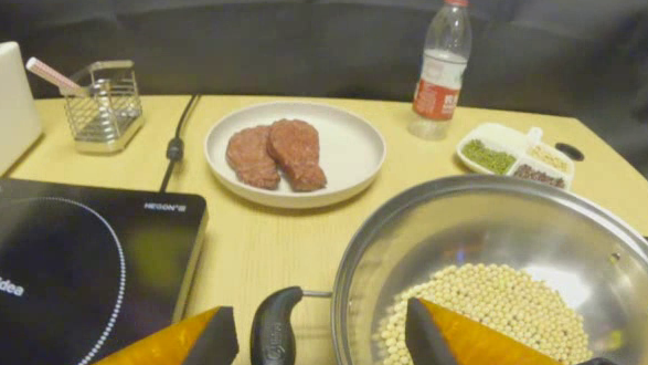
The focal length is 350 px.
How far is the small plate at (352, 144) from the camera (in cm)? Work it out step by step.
True span ≈ 20.9 cm
Edge pixels: (205, 154), (384, 154)
Span in the image = 384 − 205 = 179 px
Depth = focal length × true span ÷ span in the image = 350 × 20.9 ÷ 179 = 40.9 cm
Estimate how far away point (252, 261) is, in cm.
28.7
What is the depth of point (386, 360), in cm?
18.5
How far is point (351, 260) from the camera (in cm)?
18.8
